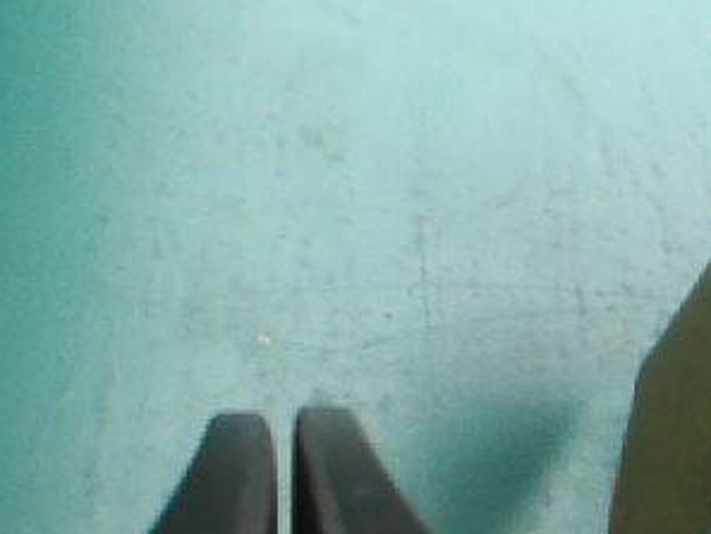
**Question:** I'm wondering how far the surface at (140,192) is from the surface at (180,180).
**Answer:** 0.5 inches

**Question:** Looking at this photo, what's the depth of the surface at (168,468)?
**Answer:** 12.0 inches

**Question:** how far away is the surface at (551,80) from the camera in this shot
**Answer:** 15.5 inches

